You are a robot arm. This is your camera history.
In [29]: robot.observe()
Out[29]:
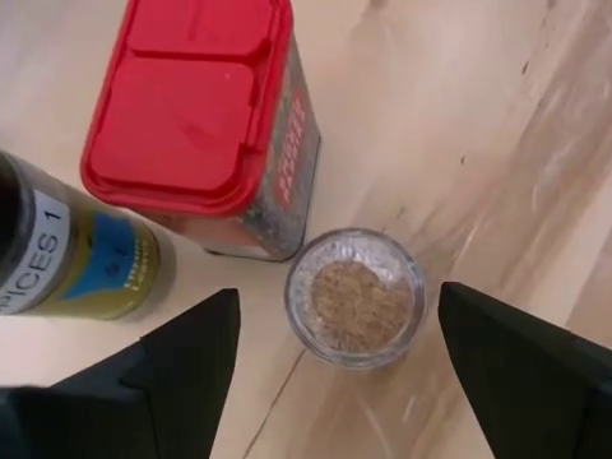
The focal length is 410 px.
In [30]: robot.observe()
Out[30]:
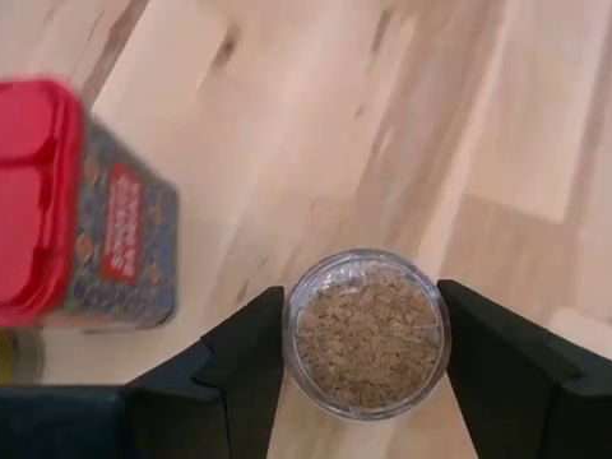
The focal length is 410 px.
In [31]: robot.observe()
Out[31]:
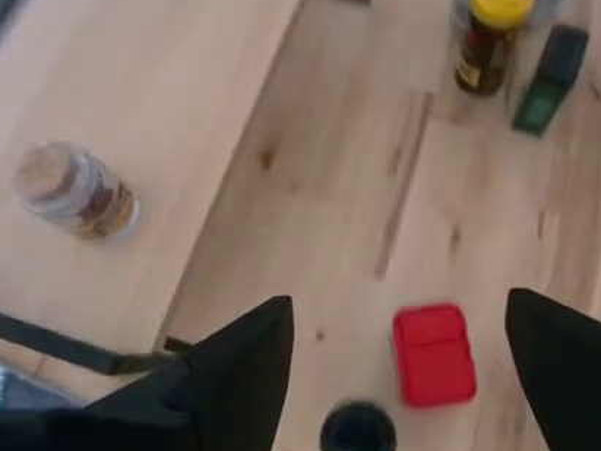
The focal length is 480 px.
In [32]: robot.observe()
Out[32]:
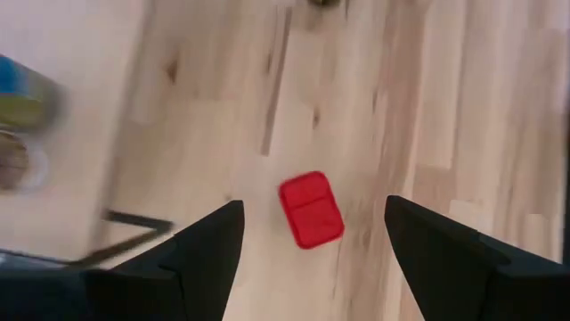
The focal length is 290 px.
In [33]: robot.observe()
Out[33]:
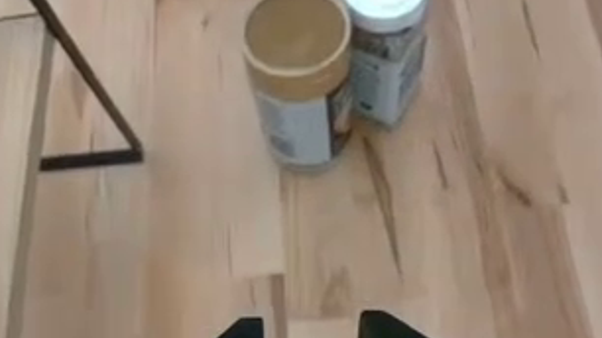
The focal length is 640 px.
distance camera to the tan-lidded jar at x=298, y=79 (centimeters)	33.3
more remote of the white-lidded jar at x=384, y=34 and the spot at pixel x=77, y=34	spot at pixel x=77, y=34
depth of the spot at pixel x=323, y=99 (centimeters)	35.3
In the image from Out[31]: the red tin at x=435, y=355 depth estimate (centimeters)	29.4
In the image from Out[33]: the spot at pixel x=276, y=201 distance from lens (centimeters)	41.9
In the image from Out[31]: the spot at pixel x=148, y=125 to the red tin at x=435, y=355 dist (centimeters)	23.0
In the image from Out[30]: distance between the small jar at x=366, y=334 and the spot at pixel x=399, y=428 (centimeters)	9.6
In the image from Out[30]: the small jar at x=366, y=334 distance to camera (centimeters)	8.2
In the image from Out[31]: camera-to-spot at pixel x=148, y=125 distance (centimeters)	30.6
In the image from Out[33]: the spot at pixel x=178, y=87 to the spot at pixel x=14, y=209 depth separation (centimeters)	20.5
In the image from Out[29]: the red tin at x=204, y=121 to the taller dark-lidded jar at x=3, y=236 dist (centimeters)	5.3
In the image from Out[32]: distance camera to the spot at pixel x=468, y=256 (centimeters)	6.5
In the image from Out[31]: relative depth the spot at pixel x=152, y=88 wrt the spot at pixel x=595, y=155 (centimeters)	-9.1
